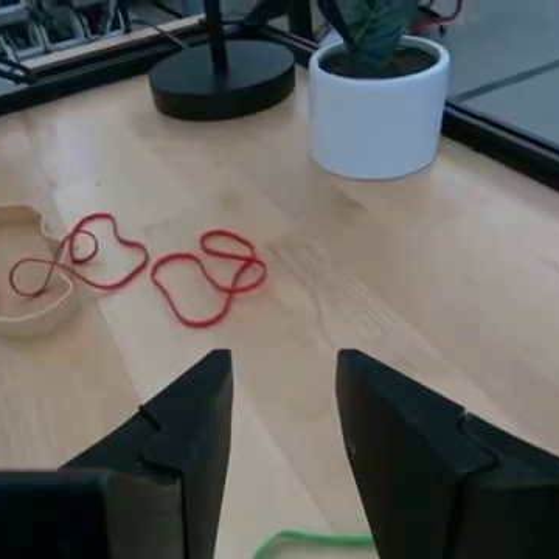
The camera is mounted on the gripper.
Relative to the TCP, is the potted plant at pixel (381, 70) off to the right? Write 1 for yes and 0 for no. 1
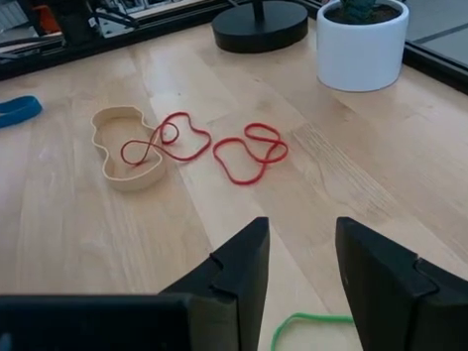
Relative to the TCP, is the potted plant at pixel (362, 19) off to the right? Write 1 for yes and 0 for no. 1
